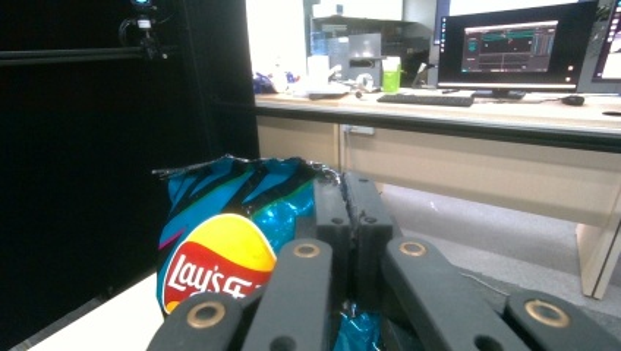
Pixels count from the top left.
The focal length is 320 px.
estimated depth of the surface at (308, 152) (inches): 70
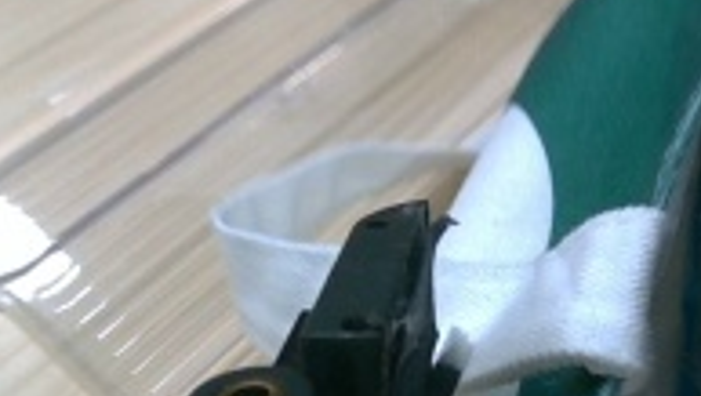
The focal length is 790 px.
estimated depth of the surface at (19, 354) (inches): 11
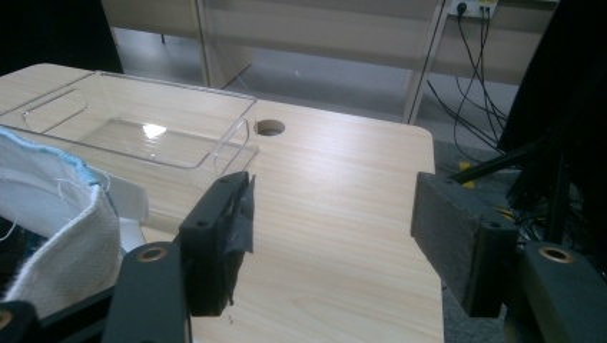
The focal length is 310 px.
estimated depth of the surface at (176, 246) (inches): 3
